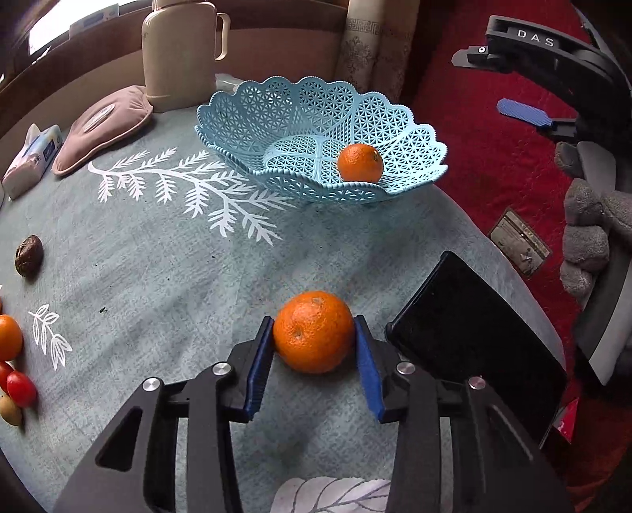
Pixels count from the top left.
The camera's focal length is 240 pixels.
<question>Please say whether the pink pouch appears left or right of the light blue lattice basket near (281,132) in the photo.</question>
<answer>left</answer>
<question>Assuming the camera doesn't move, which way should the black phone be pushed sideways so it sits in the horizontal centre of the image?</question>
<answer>left</answer>
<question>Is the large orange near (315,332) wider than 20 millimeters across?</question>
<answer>yes</answer>
